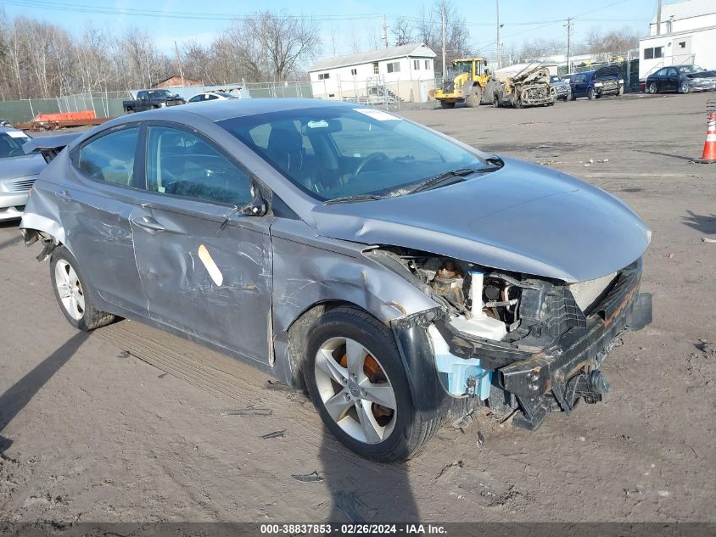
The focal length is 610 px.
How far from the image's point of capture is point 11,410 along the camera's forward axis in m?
4.05

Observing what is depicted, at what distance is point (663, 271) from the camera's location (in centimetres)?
545

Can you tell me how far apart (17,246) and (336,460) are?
765 centimetres

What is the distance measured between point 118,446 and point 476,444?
6.68ft

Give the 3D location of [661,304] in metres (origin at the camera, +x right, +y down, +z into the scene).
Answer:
(2.37, 0.28, 4.76)

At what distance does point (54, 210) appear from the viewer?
496 cm

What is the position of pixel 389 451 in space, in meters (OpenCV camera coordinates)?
(0.16, 0.91, 3.03)

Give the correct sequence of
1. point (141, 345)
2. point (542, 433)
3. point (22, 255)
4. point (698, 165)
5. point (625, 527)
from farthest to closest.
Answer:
point (698, 165), point (22, 255), point (141, 345), point (542, 433), point (625, 527)

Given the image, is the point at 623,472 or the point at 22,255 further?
the point at 22,255

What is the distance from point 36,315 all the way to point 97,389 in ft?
6.80

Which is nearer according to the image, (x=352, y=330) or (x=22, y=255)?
(x=352, y=330)

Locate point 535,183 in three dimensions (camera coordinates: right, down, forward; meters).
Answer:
(1.05, -0.50, 3.61)

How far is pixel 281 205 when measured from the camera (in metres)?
3.26

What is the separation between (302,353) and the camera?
3.33 m

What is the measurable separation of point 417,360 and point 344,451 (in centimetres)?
84

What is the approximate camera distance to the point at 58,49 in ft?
254

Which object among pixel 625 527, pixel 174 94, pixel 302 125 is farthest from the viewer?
pixel 174 94

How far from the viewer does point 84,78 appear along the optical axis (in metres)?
78.7

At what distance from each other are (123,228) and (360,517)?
2.57 metres

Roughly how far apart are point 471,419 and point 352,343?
72 centimetres

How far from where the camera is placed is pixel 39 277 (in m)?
7.15

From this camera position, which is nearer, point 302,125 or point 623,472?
point 623,472

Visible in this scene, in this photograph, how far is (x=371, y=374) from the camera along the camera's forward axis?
120 inches
